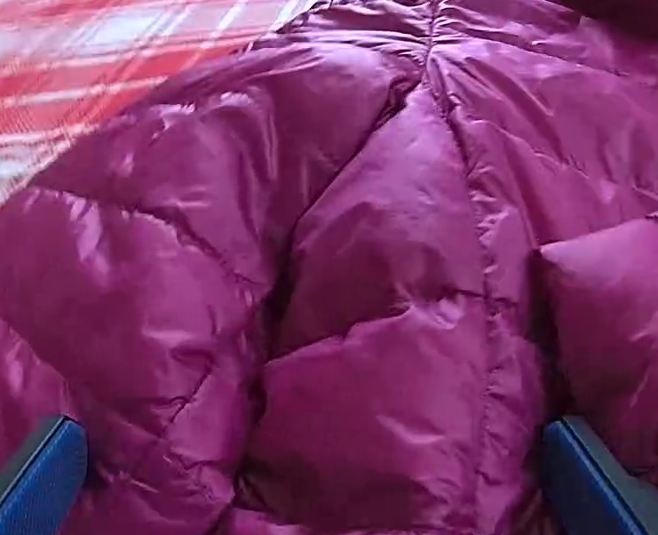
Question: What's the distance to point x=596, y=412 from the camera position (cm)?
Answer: 10.3 cm

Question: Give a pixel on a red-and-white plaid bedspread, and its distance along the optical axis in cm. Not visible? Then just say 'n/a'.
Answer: x=215, y=4, 34.1 cm

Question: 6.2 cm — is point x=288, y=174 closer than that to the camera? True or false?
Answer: False

